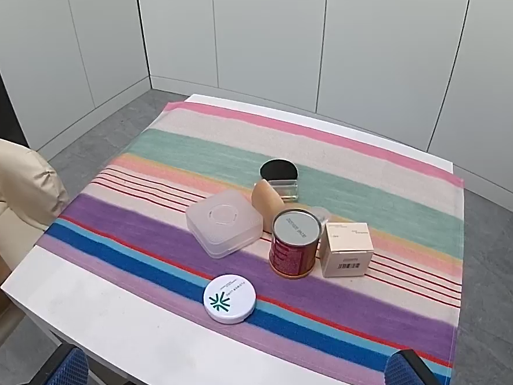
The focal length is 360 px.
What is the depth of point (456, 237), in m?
0.449
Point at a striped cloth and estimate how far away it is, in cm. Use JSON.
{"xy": [124, 230], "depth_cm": 47.5}
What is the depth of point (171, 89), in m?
1.672
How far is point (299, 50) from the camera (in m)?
1.180
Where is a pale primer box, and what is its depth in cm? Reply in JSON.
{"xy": [347, 248], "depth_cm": 37.8}
